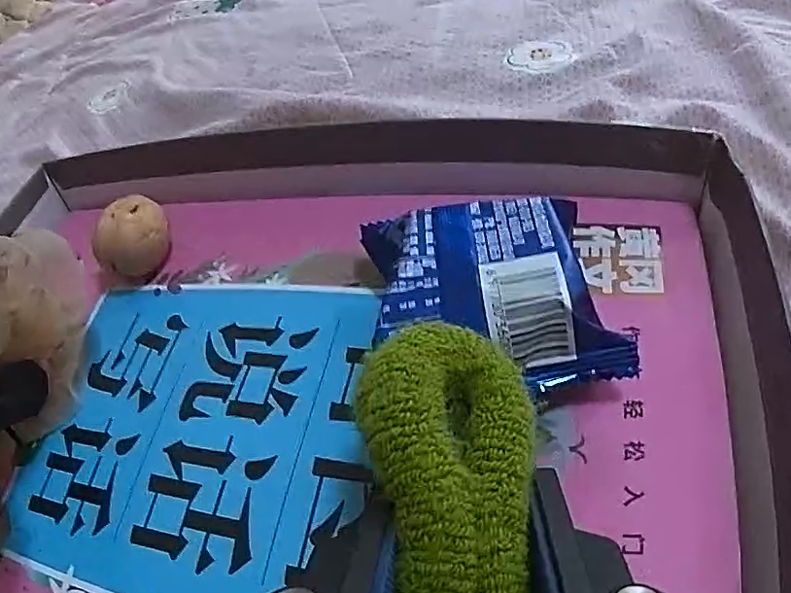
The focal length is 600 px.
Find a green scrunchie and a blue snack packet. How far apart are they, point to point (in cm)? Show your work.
Green scrunchie: at (444, 411), depth ≈ 11.1 cm
Blue snack packet: at (493, 266), depth ≈ 16.0 cm
Offset across the image ≈ 3.4 cm
Depth offset = 16.0 − 11.1 = 4.9 cm
Total distance = √(offset across the image² + depth offset²) = √(3.4² + 4.9²) = 6.0 cm
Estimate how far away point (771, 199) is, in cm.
20.3
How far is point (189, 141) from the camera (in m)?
0.222
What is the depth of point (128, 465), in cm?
16.0
